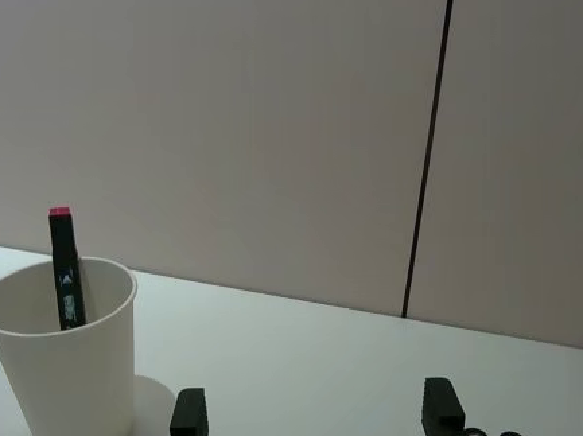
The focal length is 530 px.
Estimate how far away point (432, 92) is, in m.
0.412
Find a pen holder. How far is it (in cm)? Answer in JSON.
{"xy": [62, 359], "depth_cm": 29.0}
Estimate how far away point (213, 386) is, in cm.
41.5
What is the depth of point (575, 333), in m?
0.467
